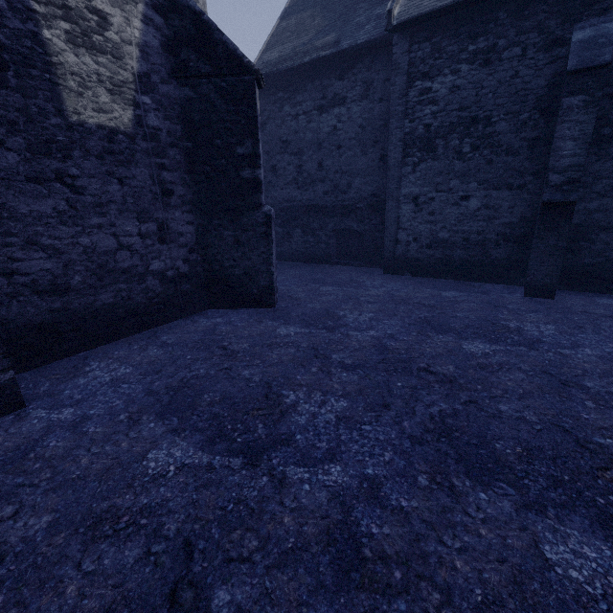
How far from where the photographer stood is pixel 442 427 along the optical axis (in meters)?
3.27

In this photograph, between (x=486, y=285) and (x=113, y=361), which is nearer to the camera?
(x=113, y=361)

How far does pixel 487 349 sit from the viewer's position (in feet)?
16.4

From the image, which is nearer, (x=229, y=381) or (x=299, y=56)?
(x=229, y=381)

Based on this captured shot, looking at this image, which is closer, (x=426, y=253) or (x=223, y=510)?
(x=223, y=510)

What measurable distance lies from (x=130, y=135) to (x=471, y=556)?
7.24m

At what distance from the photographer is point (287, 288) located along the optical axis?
9.17 metres

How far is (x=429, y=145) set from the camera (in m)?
8.91

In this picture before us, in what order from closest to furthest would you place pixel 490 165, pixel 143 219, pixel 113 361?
pixel 113 361 → pixel 143 219 → pixel 490 165

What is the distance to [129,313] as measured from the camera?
5.94 m

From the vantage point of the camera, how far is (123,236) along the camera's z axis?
18.5ft

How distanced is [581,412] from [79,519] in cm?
501

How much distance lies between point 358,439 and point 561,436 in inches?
80.5

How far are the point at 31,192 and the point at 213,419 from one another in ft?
14.2

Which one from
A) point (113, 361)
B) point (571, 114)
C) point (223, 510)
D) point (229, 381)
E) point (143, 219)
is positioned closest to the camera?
point (223, 510)

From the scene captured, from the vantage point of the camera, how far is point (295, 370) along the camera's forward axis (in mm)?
4535

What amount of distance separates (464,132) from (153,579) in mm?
10548

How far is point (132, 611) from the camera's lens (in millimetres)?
1846

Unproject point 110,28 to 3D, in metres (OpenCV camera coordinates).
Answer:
(-3.20, -4.55, 5.01)

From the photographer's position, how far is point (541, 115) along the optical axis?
741cm

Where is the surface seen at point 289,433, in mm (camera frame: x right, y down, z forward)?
(-179, 1352, 3266)

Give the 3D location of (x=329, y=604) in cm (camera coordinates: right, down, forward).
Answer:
(14, 180, 185)

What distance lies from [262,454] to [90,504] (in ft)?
4.76
